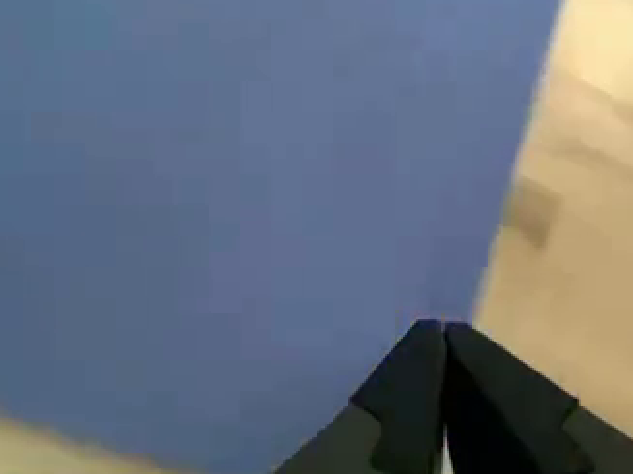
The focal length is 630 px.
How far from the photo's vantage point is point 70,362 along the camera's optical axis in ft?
0.399

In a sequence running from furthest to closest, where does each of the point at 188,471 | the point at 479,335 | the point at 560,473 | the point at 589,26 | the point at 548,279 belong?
the point at 589,26 → the point at 548,279 → the point at 188,471 → the point at 479,335 → the point at 560,473

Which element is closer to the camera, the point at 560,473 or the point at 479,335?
the point at 560,473

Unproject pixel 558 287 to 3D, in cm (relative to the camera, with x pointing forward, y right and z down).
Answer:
(14.8, 6.0, 1.2)

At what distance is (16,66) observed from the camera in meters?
0.148

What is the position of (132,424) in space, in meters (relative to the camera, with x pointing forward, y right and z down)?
(0.119, -0.033, 0.034)

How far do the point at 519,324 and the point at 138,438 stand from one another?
85mm

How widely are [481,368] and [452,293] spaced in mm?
58

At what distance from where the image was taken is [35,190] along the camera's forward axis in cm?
13.6

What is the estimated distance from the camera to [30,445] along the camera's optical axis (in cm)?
11.7

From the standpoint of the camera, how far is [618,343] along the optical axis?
14.4cm

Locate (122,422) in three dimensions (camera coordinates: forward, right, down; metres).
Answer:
(0.119, -0.035, 0.034)

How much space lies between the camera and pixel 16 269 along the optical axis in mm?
129

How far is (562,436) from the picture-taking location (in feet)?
0.203

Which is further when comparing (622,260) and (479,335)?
(622,260)

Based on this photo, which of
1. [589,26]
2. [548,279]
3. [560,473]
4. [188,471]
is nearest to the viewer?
[560,473]

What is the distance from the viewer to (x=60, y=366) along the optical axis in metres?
0.121

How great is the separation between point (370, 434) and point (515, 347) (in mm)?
86

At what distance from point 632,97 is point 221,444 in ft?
0.511

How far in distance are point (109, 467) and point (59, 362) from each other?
21mm

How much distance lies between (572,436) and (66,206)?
0.359 ft

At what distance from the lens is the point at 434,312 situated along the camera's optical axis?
5.25 inches
